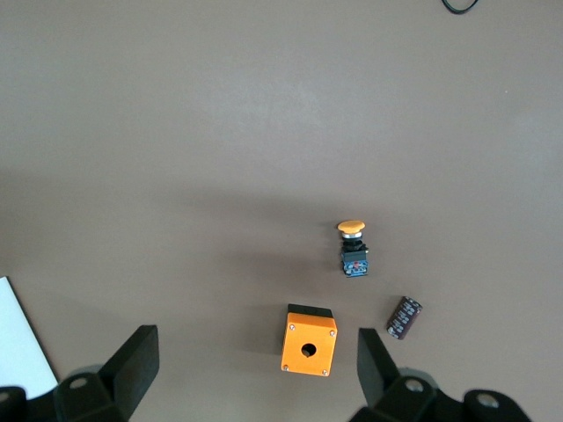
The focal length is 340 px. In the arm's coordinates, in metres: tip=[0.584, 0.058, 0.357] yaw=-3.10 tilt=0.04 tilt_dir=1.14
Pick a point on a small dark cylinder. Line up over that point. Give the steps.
Small dark cylinder: at (404, 317)
Going straight down, the gripper lands at: (278, 216)
Offset right in the picture ≈ 0.194 m
Offset up in the picture ≈ -0.157 m
Picture right, in the arm's axes = (cos(yaw), sin(yaw)) = (cos(-3.10), sin(-3.10)) = (-0.999, -0.042)
Picture up, in the arm's axes = (-sin(yaw), cos(yaw)) = (0.042, -0.999)
Move = offset right × picture right + offset up × picture up = 0.194 × (-0.999, -0.042) + (-0.157) × (0.042, -0.999) = (-0.200, 0.149) m
Goal = tip + move = (0.584, 0.058) + (-0.200, 0.149) = (0.384, 0.207) m
Length of the move = √((-0.200)² + 0.149²) = 0.249 m
Lined up already (within 0.02 m)? 0.249 ≥ 0.02, so no
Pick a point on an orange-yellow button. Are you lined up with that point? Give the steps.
Orange-yellow button: at (353, 247)
Going straight down, the gripper lands at: (278, 216)
Offset right in the picture ≈ 0.110 m
Offset up in the picture ≈ -0.043 m
Picture right, in the arm's axes = (cos(yaw), sin(yaw)) = (cos(-3.10), sin(-3.10)) = (-0.999, -0.042)
Picture up, in the arm's axes = (-sin(yaw), cos(yaw)) = (0.042, -0.999)
Move = offset right × picture right + offset up × picture up = 0.110 × (-0.999, -0.042) + (-0.043) × (0.042, -0.999) = (-0.112, 0.038) m
Goal = tip + move = (0.584, 0.058) + (-0.112, 0.038) = (0.472, 0.096) m
Length of the move = √((-0.112)² + 0.038²) = 0.118 m
Lined up (within 0.02 m)? 0.118 ≥ 0.02, so no
